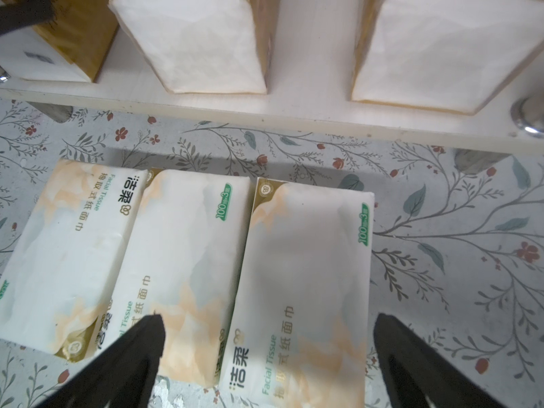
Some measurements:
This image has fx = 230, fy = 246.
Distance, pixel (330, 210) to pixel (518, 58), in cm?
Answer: 12.2 cm
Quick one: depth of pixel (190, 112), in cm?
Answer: 19.2 cm
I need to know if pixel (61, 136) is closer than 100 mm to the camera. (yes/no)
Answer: no
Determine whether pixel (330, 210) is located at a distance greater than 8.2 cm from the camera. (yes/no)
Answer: yes
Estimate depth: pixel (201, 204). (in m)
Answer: 0.173 m
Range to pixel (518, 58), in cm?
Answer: 11.8 cm
